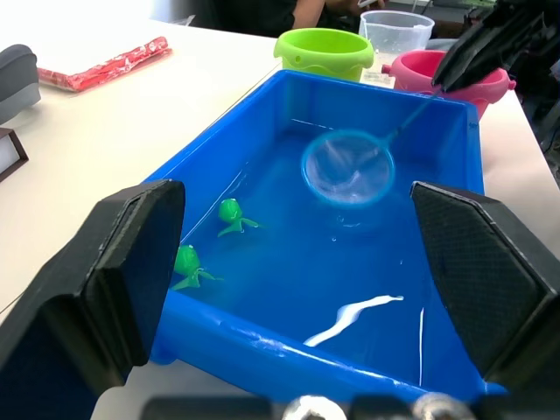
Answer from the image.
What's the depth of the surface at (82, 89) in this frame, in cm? 49.7 cm
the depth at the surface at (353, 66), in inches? 14.3 in
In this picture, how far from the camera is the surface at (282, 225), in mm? 267 mm
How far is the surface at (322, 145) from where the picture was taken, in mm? 332 mm
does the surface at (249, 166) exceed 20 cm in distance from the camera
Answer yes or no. yes
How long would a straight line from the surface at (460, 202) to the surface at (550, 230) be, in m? 0.304 m
